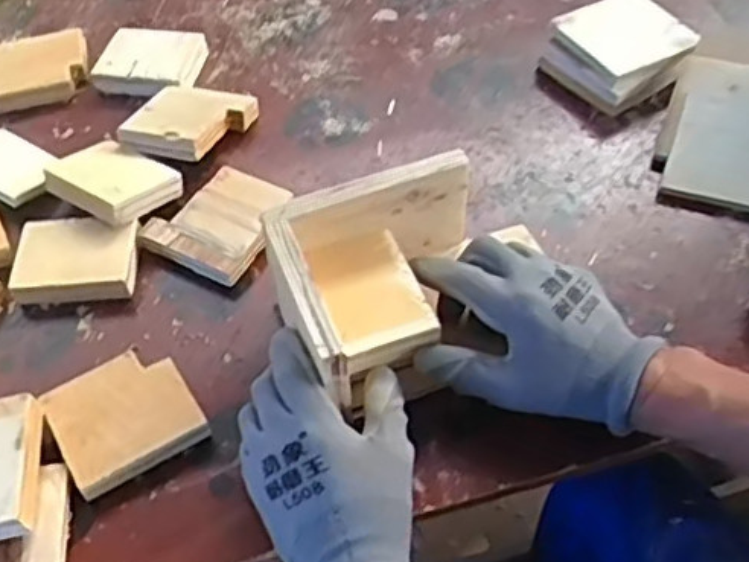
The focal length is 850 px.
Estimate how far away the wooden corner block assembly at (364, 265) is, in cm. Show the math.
Opposite edges: (350, 181), (348, 411)
Physical size ≈ 14.7 cm
Size in the image = √((350 − 348)² + (411 − 181)²) = 230 px
Distance from the camera = focal length × physical size ÷ size in the image = 850 × 14.7 ÷ 230 = 54.3 cm
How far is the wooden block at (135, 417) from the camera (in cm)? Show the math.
Opposite edges: (59, 451), (188, 386)
Physical size ≈ 9.7 cm
Size in the image = √((188 − 59)² + (451 − 386)²) = 144 px
Distance from the camera = focal length × physical size ÷ size in the image = 850 × 9.7 ÷ 144 = 57.3 cm
